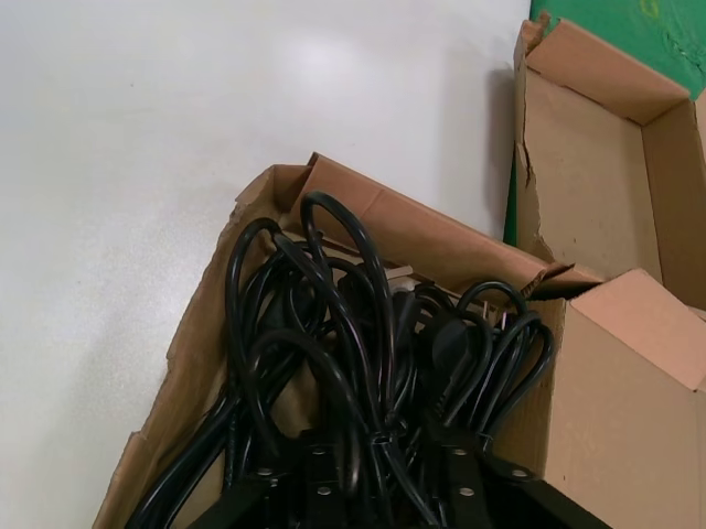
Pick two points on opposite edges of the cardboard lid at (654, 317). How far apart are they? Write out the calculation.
Actual size ≈ 5.1 cm
Edge pixels: (632, 348), (671, 294)
Size in pixels = √((671 - 632)² + (348 - 294)²) = 67 px
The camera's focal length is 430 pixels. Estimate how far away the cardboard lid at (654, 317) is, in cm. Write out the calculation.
Depth = focal length × actual size / size in pixels = 430 × 5.1 / 67 = 32.7 cm
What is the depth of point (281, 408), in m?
0.248
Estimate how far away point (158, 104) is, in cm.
29.0
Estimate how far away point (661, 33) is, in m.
0.556
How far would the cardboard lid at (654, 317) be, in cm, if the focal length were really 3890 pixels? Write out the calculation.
Depth = focal length × actual size / size in pixels = 3890 × 5.1 / 67 = 296.1 cm
